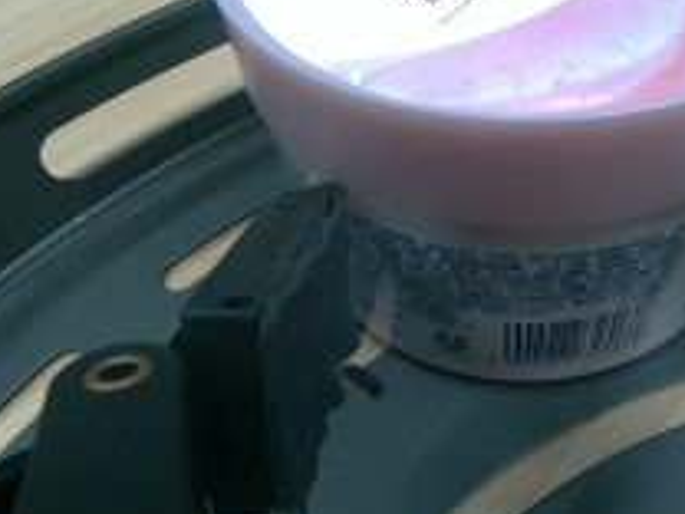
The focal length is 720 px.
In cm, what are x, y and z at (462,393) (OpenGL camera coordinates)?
(2.3, -2.6, -13.6)

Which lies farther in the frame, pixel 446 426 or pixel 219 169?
pixel 219 169

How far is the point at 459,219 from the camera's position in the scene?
99 millimetres

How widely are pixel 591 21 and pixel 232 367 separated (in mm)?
60

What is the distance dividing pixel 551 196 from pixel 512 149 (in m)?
0.01

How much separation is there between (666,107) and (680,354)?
69 millimetres

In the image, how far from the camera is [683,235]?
8.6cm

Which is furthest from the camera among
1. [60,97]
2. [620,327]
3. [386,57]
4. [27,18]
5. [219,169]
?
[27,18]

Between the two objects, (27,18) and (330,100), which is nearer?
(330,100)

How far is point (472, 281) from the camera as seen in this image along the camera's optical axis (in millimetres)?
110

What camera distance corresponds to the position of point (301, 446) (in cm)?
8.2

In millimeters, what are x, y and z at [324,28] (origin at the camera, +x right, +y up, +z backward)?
(-2, 30, -93)

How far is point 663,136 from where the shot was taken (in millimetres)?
82

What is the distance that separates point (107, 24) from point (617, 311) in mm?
178

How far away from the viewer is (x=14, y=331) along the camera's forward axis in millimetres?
163

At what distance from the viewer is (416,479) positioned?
0.13 meters

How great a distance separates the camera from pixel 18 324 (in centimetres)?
16.4

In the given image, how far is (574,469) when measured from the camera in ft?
0.41

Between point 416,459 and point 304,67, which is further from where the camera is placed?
point 416,459

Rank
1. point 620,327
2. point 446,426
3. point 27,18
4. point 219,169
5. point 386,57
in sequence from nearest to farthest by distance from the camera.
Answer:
1. point 386,57
2. point 620,327
3. point 446,426
4. point 219,169
5. point 27,18

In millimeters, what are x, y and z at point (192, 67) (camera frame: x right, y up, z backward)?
(-40, 52, -203)

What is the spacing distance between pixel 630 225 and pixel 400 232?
1.33 inches
